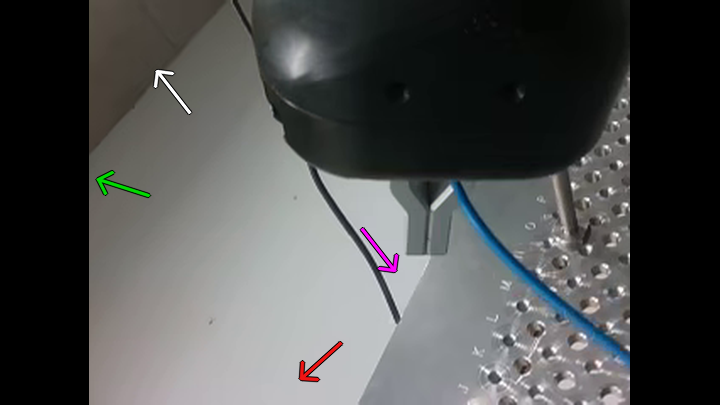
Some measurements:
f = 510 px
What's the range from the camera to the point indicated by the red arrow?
Approx. 1.09 m.

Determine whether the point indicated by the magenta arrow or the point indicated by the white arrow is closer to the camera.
The point indicated by the magenta arrow.

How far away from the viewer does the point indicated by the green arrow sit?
Approx. 2.06 m.

